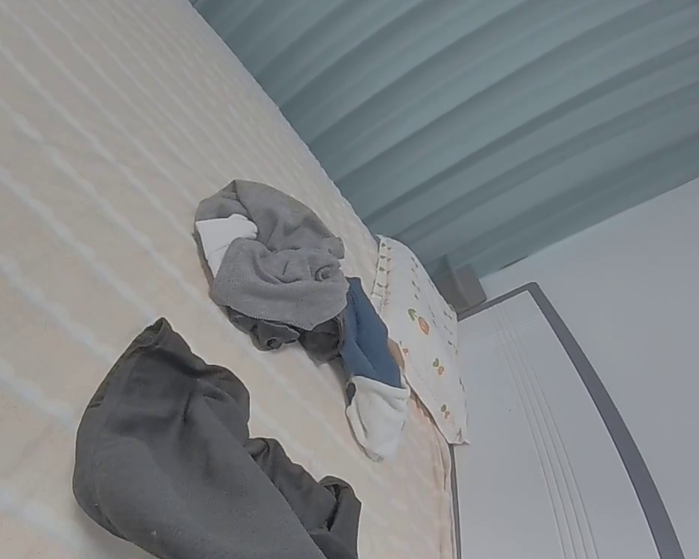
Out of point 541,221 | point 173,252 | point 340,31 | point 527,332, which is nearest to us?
point 173,252

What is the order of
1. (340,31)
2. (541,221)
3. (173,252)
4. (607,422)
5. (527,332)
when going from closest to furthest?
(173,252), (607,422), (527,332), (340,31), (541,221)

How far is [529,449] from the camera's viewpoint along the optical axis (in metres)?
0.850

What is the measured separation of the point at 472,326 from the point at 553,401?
0.532m

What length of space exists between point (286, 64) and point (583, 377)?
153.6cm

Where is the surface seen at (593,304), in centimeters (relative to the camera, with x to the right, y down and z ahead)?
(80.8, 4.4, 121.3)

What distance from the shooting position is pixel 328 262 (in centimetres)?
53.9

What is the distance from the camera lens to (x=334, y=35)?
150.1cm

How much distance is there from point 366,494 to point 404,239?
4.679 ft

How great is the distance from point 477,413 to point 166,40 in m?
1.241

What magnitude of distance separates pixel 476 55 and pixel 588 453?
1.438 metres

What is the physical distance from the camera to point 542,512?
2.238 feet

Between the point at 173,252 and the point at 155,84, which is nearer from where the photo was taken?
the point at 173,252

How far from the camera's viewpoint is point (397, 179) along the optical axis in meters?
1.723

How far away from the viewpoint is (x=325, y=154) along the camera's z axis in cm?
169.4

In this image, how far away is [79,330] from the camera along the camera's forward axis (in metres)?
0.282

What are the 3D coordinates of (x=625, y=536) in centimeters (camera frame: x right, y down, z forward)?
(53.6, 42.5, 54.0)

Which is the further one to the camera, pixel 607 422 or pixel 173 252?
pixel 607 422

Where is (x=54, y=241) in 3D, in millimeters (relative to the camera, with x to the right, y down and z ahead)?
(-268, -51, 305)

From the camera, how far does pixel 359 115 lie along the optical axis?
1.618m

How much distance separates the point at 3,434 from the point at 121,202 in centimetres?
30.1

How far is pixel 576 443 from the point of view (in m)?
0.788

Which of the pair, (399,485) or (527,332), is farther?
(527,332)
